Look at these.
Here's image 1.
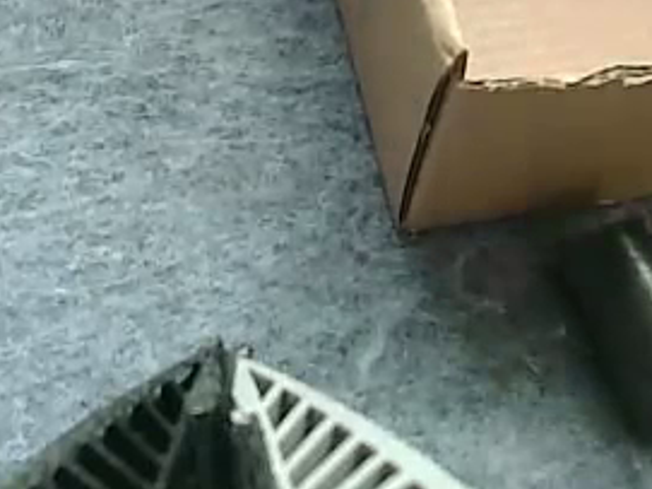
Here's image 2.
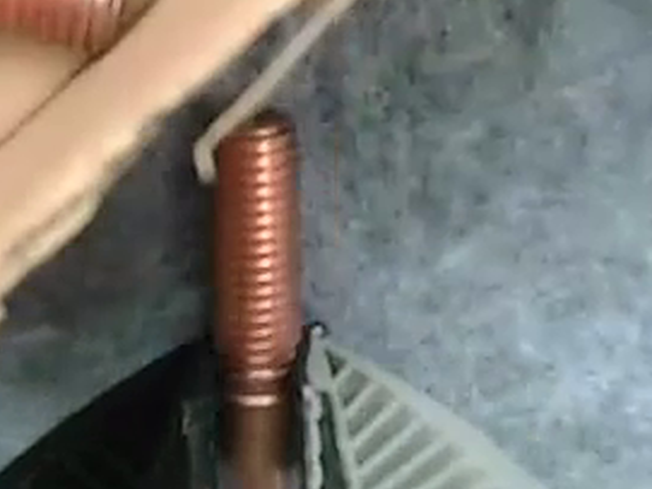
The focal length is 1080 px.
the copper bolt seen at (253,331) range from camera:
11.5cm
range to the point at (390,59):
11.3cm
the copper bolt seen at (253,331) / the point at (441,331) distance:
2.3cm
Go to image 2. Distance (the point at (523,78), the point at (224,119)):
3.2cm
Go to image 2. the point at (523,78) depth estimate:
11.4cm
